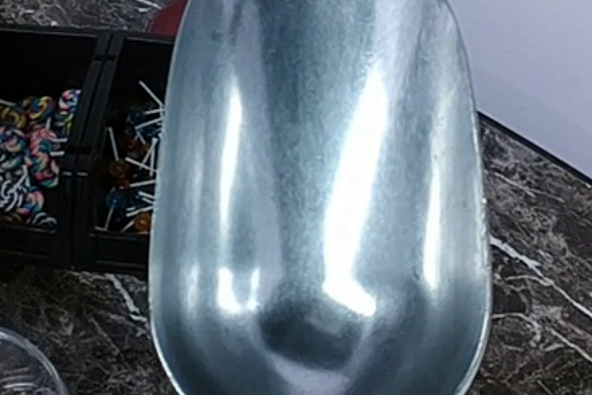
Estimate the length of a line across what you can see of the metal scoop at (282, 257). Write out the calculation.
True span ≈ 6.3 cm
Opposite edges: (150, 257), (487, 257)
Span in the image = 487 − 150 = 337 px
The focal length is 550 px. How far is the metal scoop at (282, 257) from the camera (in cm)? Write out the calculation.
Distance from the camera = focal length × true span ÷ span in the image = 550 × 6.3 ÷ 337 = 10.3 cm
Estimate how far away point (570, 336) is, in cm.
42.9
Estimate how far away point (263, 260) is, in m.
0.107
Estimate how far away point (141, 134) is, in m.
0.424
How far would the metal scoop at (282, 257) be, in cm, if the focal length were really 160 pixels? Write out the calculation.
Distance from the camera = focal length × true span ÷ span in the image = 160 × 6.3 ÷ 337 = 3.0 cm
